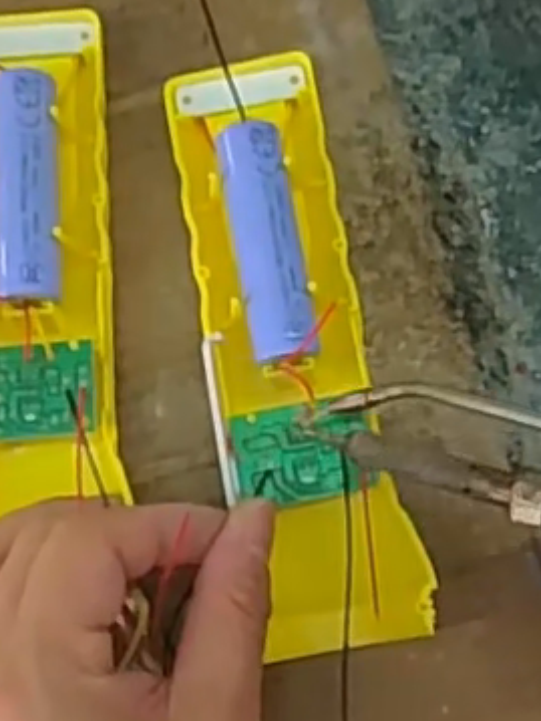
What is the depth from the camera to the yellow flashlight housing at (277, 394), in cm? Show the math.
Edge pixels: (215, 66), (358, 648)
True span parallel to the image plane ≈ 15.6 cm
Span in pixels = sqrt((358 - 215)^2 + (648 - 66)^2) = 599 px
Focal length ≈ 1130 px
Depth = focal length * true span / span in pixels = 1130 * 15.6 / 599 = 29.4 cm
